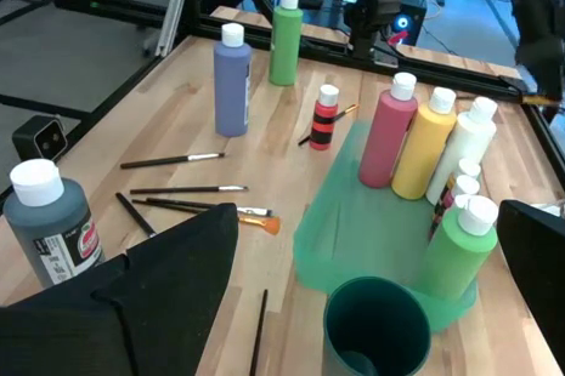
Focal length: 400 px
[request] In this photo, which edge of the pink paint bottle near [397, 104] faces toward the purple bottle near [230, 50]: right or left?
[reply] left
[request] Reading across the image the way English is read, which one comes later, the yellow bottle near [433, 123] or the purple bottle near [230, 50]?
[reply] the yellow bottle
[request] Trimming the image from the top edge downward, which of the yellow bottle near [433, 123] or the purple bottle near [230, 50] stays visible longer?
[reply] the yellow bottle
